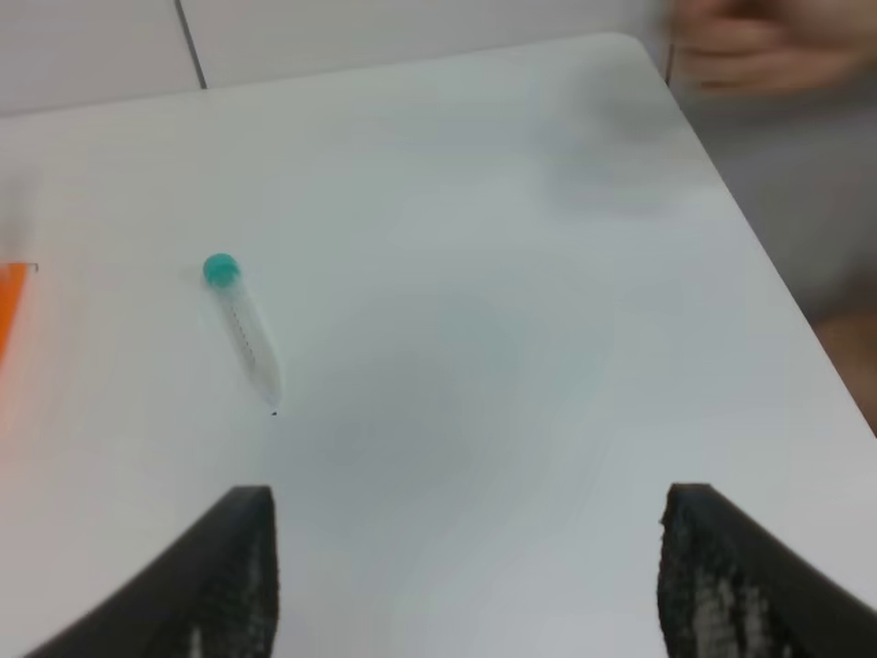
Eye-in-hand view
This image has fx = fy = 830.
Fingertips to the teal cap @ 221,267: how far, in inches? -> 18 inches
